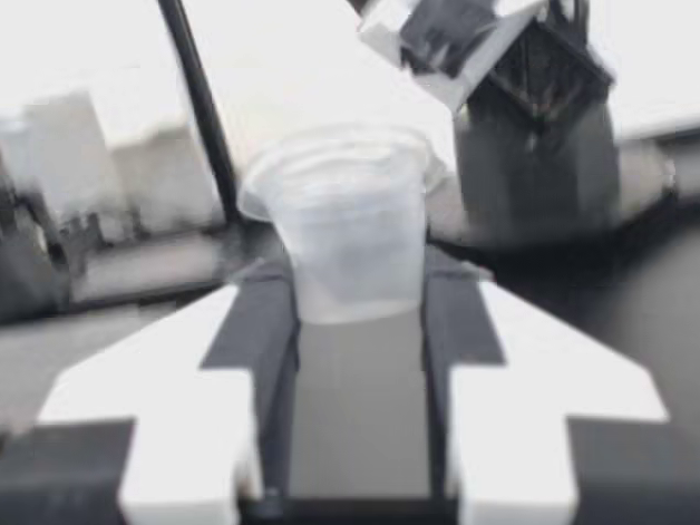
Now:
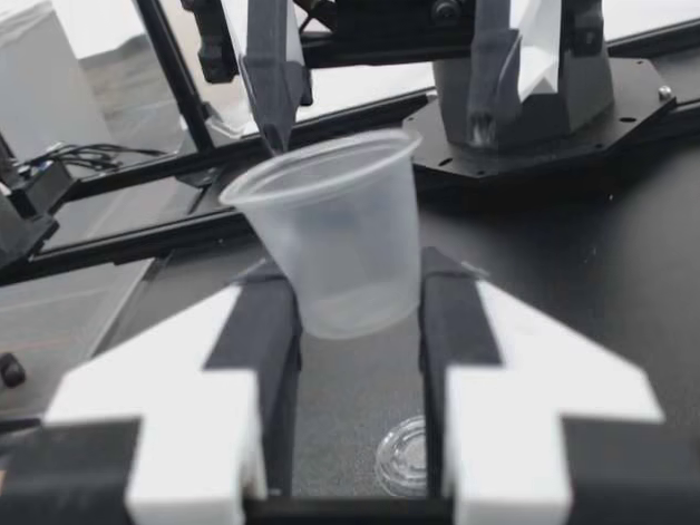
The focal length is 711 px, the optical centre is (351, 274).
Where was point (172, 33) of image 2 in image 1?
[214, 113]
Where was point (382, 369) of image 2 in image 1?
[397, 407]
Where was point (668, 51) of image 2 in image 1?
[672, 154]
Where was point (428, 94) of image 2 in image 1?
[449, 176]
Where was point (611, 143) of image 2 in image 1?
[618, 221]
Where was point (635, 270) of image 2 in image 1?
[640, 329]
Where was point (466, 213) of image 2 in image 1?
hidden
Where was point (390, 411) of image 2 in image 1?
[403, 443]
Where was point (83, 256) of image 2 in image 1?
[109, 309]
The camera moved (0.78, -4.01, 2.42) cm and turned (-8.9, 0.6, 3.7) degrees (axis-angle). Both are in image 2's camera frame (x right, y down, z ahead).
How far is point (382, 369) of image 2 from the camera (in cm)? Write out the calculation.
Same point in image 1: (397, 407)
Lens distortion: small
Without the rotation = (397, 407) rotated by (8.9, -0.6, -3.7) degrees = (394, 292)
Shift in y = 292 − 369 = -77 px
Pixels from centre = 292 − 274 = 18 px
Depth = (focal length × move down − pixels from centre × move ahead) / shift = (711 × (-4.01) − 18 × 2.42) / (-77) = (-2851.11 − 43.56) / (-77) = -2894.67 / (-77) = 37.6 cm
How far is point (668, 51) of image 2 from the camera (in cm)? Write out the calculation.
Same point in image 1: (672, 154)
Lens distortion: small
Without the rotation = (672, 154) rotated by (8.9, -0.6, -3.7) degrees = (664, 16)
Shift in y = 16 − 51 = -35 px
Pixels from centre = 16 − 274 = -258 px
Depth = (focal length × move down − pixels from centre × move ahead) / shift = (711 × (-4.01) − (-258) × 2.42) / (-35) = (-2851.11 − (-624.36)) / (-35) = -2226.75 / (-35) = 63.6 cm
